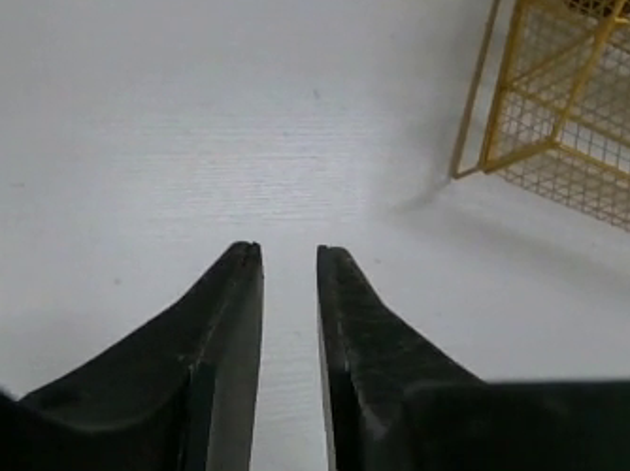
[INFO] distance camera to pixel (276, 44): 50 cm
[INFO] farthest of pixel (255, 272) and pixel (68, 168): pixel (68, 168)
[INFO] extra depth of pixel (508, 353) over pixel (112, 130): 7 cm
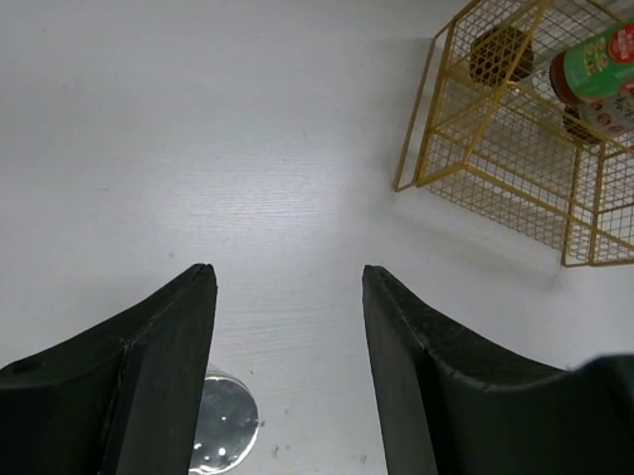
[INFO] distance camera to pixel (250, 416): 30 cm
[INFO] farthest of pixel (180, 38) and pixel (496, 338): pixel (496, 338)
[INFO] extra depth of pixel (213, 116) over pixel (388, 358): 37 cm
